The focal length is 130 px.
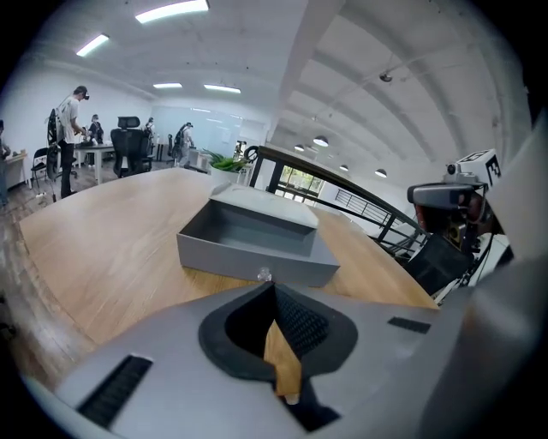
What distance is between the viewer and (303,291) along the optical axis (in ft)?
0.31

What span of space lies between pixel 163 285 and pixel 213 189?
192mm

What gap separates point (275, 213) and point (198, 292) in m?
0.20

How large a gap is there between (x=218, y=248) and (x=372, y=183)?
7674 mm

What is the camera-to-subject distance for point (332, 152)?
5.46 meters

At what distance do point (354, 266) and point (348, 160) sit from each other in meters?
6.87

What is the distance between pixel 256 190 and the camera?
1.253 feet

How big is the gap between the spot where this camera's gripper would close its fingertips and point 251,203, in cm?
19.5

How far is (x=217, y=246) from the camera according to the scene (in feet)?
0.51

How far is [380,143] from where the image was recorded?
393.0 cm

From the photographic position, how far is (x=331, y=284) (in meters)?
0.23

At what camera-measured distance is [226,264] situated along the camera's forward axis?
0.17 metres

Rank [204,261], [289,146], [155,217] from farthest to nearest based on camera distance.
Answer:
[289,146], [155,217], [204,261]

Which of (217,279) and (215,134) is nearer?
(217,279)

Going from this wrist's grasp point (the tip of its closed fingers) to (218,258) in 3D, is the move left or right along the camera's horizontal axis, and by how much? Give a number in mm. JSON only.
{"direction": "left", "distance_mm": 82}

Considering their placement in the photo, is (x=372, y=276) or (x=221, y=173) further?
(x=221, y=173)

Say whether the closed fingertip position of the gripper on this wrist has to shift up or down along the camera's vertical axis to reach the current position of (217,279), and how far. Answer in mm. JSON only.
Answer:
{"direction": "down", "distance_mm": 33}

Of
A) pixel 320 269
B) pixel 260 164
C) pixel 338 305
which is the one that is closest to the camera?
pixel 338 305

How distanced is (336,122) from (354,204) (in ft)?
12.71

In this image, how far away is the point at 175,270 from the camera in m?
0.15

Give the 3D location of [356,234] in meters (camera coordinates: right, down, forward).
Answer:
(0.429, 0.077, 0.600)

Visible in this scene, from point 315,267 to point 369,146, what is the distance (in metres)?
6.79

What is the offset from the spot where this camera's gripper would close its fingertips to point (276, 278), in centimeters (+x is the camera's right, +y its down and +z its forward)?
(-0.4, 3.8, 8.1)

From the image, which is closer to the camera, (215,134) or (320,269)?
(320,269)

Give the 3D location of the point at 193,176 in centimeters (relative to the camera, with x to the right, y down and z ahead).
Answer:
(-42.6, -23.0, 60.5)

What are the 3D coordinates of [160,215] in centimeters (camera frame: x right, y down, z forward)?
(-26.1, -0.9, 24.3)

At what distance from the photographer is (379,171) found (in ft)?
14.36
